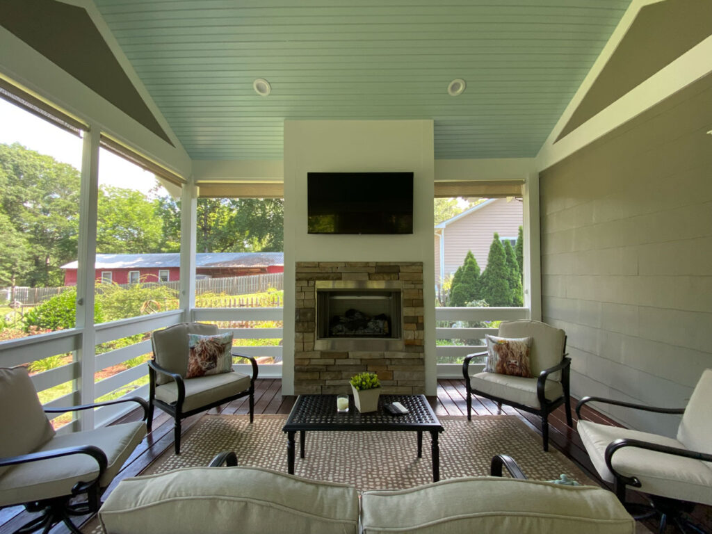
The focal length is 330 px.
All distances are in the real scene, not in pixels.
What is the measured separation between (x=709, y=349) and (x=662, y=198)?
1.13m

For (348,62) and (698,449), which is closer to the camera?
(698,449)

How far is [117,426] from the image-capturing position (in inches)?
77.8

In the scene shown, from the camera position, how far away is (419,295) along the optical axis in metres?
3.60

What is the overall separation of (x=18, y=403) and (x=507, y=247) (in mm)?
4716

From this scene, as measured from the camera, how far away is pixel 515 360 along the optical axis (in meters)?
2.99

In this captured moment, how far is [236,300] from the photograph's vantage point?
14.2 ft

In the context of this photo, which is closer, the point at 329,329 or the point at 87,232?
the point at 87,232

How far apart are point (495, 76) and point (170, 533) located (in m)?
3.98

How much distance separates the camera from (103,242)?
118 inches

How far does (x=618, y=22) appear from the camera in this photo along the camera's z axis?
9.34 ft

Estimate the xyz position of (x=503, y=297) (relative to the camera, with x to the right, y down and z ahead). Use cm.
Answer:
(193, 40, 435)

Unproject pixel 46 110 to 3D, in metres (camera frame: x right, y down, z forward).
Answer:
(-2.22, -1.12, 2.39)

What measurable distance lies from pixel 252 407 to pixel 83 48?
10.7 feet

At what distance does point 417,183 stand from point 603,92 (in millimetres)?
1864

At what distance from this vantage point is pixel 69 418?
8.53 feet

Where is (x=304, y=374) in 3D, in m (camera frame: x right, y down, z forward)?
(-0.55, 1.15, 3.55)

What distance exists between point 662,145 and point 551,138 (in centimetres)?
145

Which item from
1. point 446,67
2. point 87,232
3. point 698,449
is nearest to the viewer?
point 698,449

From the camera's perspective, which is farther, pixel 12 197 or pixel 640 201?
pixel 640 201

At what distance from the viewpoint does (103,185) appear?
298cm

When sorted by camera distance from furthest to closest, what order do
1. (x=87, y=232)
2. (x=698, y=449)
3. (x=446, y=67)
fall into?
(x=446, y=67) > (x=87, y=232) > (x=698, y=449)

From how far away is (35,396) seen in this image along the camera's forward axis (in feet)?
6.10
